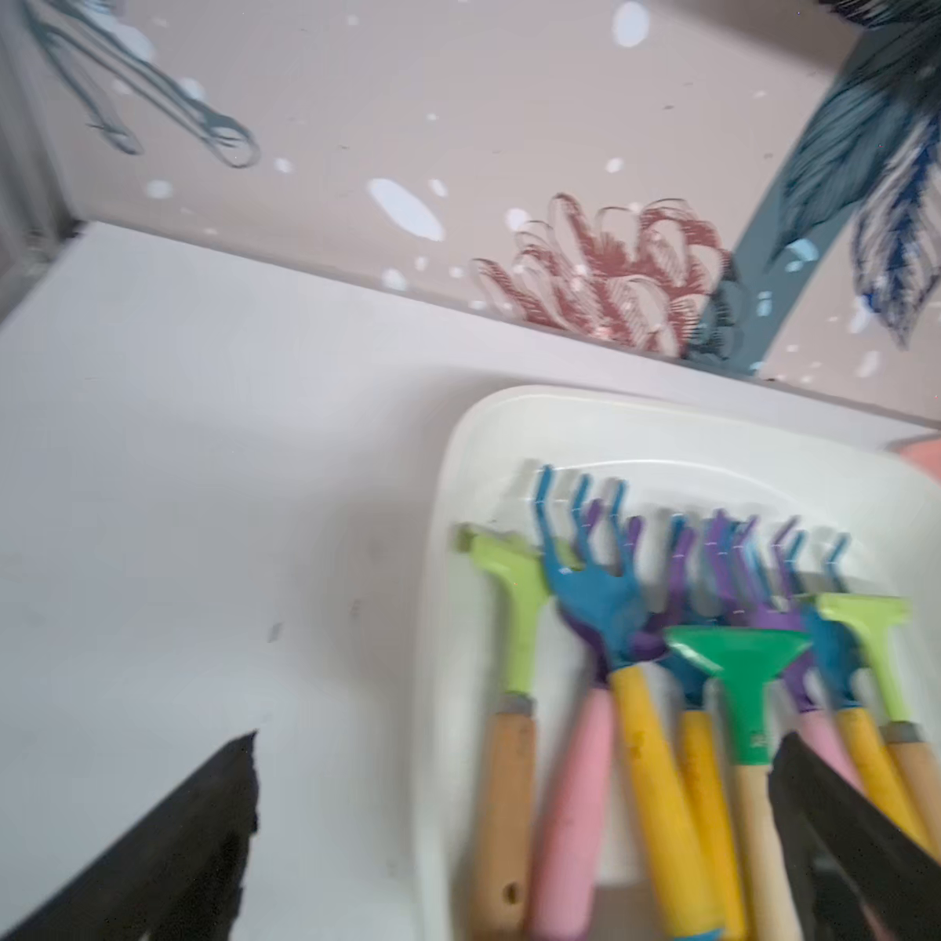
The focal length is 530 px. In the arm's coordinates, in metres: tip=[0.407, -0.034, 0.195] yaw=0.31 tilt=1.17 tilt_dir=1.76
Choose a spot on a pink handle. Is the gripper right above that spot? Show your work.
Pink handle: at (562, 887)
Spot straight below the gripper: (400, 849)
Error right in the picture ≈ 0.067 m
Error up in the picture ≈ -0.012 m
Picture right, in the arm's axes = (cos(yaw), sin(yaw)) = (cos(0.31), sin(0.31)) = (0.952, 0.305)
Picture up, in the arm's axes = (-sin(yaw), cos(yaw)) = (-0.305, 0.952)
Move = error right × picture right + error up × picture up = 0.067 × (0.952, 0.305) + (-0.012) × (-0.305, 0.952) = (0.067, 0.009) m
New position = tip + move = (0.407, -0.034) + (0.067, 0.009) = (0.474, -0.025) m
Distance to move = √(0.067² + 0.009²) = 0.068 m
Lined up (within 0.02 m)? 0.068 ≥ 0.02, so no
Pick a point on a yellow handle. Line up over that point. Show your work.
Yellow handle: at (673, 848)
Spot straight below the gripper: (400, 849)
Error right in the picture ≈ 0.113 m
Error up in the picture ≈ 0.001 m
Picture right, in the arm's axes = (cos(yaw), sin(yaw)) = (cos(0.31), sin(0.31)) = (0.952, 0.305)
Picture up, in the arm's axes = (-sin(yaw), cos(yaw)) = (-0.305, 0.952)
Move = error right × picture right + error up × picture up = 0.113 × (0.952, 0.305) + 0.001 × (-0.305, 0.952) = (0.107, 0.035) m
New position = tip + move = (0.407, -0.034) + (0.107, 0.035) = (0.514, 0.001) m
Distance to move = √(0.107² + 0.035²) = 0.113 m
Lined up to begin with (within 0.02 m)? 0.113 ≥ 0.02, so no
